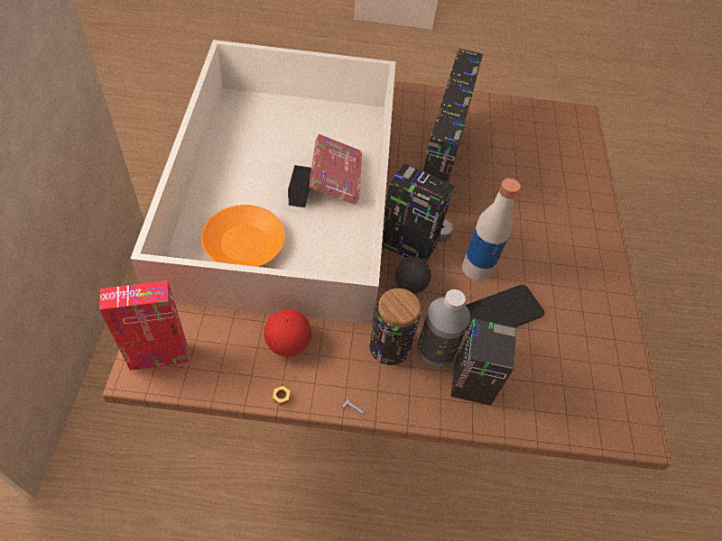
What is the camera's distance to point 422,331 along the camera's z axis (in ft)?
3.316

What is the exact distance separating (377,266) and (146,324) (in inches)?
14.57

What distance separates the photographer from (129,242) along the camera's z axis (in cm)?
194.5

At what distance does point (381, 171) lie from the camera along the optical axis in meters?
1.140

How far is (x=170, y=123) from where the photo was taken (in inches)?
92.90

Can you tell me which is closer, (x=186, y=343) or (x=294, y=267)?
(x=186, y=343)

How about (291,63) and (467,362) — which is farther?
(291,63)

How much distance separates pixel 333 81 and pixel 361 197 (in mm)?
311

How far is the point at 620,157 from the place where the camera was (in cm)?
245.8

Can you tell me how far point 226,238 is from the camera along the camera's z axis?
45.73 inches

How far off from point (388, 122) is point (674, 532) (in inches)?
51.63

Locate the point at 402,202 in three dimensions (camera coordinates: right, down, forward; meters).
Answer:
(0.073, -0.119, 1.069)

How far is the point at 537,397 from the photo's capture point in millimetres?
1028

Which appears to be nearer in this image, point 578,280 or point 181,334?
point 181,334

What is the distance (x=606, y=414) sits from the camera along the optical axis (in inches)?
40.17

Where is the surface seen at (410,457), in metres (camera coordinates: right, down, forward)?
(0.134, 0.511, 1.672)

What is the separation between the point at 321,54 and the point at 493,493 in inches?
46.90

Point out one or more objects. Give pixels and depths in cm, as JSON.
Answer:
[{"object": "phone", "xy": [507, 307], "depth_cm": 111.9}, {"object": "box", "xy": [415, 213], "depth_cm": 107.3}, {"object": "nut", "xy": [279, 391], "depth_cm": 98.9}]
